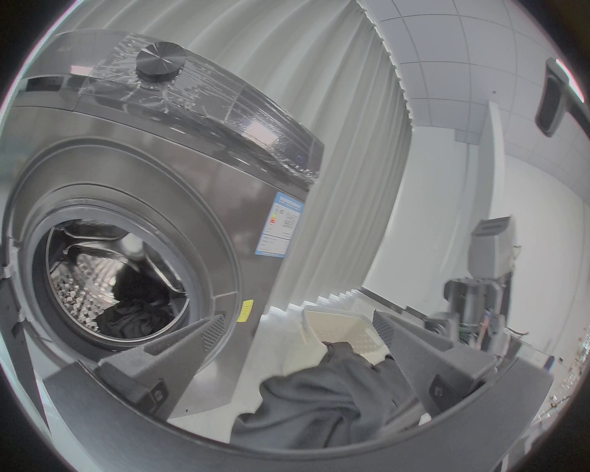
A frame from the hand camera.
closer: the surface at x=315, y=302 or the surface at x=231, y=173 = The surface at x=231, y=173
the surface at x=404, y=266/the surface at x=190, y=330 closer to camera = The surface at x=190, y=330
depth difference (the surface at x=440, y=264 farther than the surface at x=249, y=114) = 147.9 cm
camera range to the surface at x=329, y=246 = 119.4 cm
